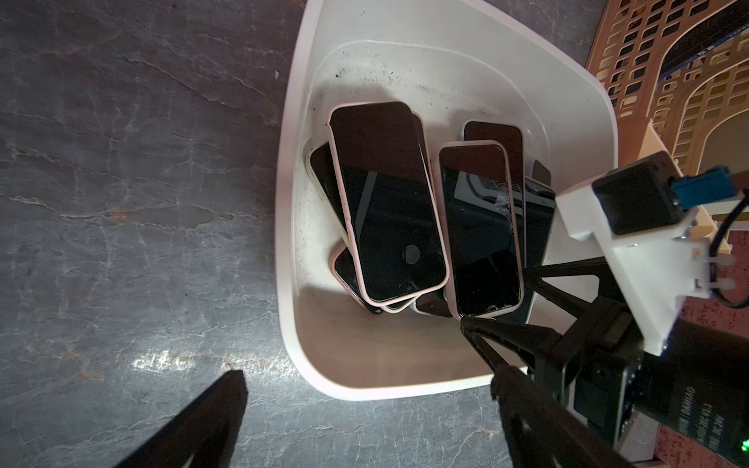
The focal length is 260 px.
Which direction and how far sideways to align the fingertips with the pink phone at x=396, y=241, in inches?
right: 0.8 inches

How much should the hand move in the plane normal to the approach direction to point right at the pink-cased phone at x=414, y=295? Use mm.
right: 34 millimeters, down: 46 millimeters

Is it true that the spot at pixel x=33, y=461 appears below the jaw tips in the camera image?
yes

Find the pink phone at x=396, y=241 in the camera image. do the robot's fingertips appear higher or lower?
lower

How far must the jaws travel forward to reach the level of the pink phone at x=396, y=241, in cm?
12.0 centimeters

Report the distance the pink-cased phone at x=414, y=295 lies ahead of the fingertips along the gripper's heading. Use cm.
10.1 centimeters

